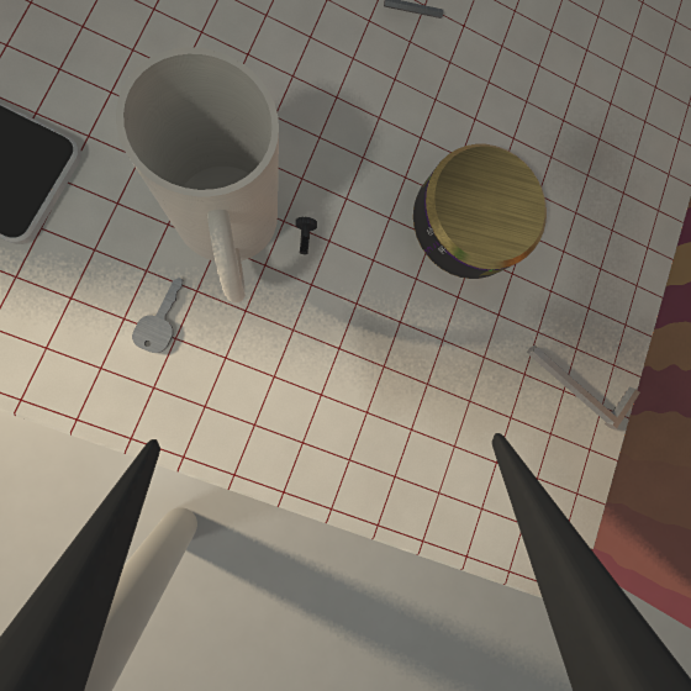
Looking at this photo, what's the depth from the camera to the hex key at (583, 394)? About 302mm from the camera.
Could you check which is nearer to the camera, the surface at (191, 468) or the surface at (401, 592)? Pretty sure it's the surface at (191, 468).
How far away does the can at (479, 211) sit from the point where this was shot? It's 270mm away.
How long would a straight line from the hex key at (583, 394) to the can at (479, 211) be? Around 151mm, point to point.
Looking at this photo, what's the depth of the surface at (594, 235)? About 324mm from the camera.
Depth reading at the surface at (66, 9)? I'd say 272mm.
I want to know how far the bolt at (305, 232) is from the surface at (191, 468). It's about 166mm.
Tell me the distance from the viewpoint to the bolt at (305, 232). 276mm, roughly.
